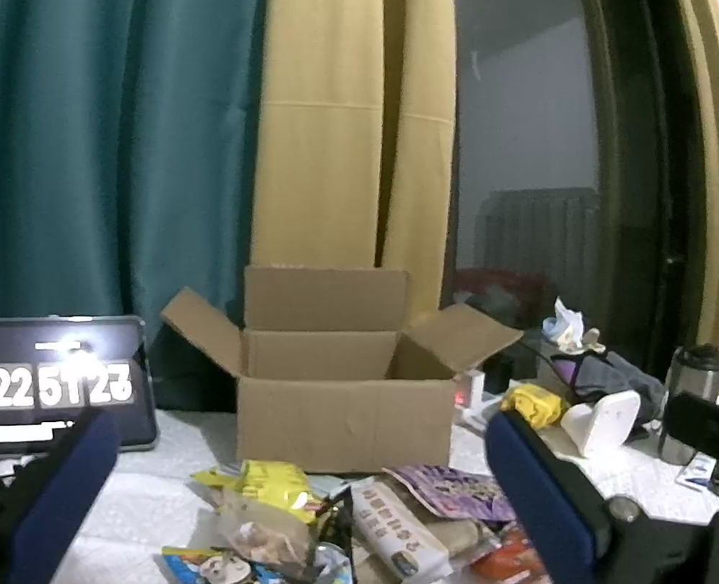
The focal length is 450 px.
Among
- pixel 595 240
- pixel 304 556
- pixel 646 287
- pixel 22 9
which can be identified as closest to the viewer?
pixel 304 556

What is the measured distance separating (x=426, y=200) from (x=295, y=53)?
30.1 centimetres

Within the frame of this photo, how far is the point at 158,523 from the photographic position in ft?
1.22

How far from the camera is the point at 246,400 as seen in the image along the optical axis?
468 millimetres

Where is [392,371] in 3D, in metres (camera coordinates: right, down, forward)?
(0.059, 0.137, 0.759)

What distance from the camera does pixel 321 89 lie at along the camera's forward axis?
23.77 inches

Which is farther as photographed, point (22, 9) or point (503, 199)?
point (503, 199)

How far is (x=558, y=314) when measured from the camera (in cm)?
78.2

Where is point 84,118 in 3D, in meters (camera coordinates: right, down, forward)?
(-0.366, -0.240, 0.484)

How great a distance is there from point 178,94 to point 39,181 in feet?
0.76

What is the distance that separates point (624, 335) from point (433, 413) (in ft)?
3.35

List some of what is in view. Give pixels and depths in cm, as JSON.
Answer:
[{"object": "tablet clock", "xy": [61, 385], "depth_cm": 45.5}, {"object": "yellow bag", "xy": [264, 483], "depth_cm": 38.4}, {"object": "open cardboard box", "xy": [345, 399], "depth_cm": 49.2}]

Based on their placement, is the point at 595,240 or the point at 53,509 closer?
the point at 53,509

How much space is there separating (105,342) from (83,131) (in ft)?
0.96

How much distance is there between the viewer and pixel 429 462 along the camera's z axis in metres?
0.51

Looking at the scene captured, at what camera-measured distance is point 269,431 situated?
1.545 feet

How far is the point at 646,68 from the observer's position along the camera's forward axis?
1.08 meters

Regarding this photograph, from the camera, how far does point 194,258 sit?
0.64m
